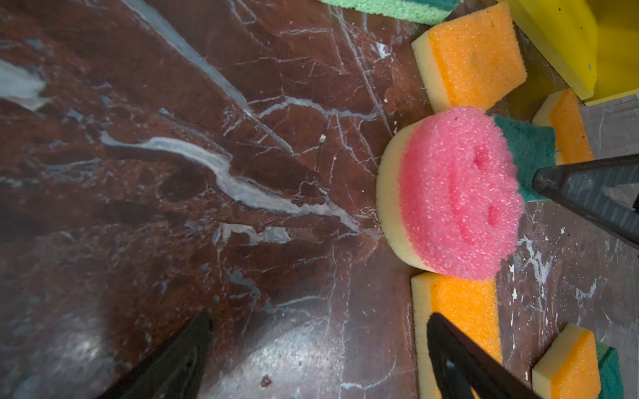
**Question:** Which lateral direction in the image, right or left, should the round pink smiley sponge seen at (449, 200) be shifted to align with the gripper?
**Answer:** left

**Question:** From the gripper's fingertips, is the green sponge seen at (531, 140) at most 6 inches away in a straight line?
**Answer:** no

**Question:** On the screen, which way vertically is the orange sponge seen at (467, 52) from the green sponge seen at (531, 140)? Up or down?
**Answer:** up

**Question:** Along the image's horizontal axis, which side of the orange sponge seen at (467, 52) do the jaws fall on?
**Answer:** left

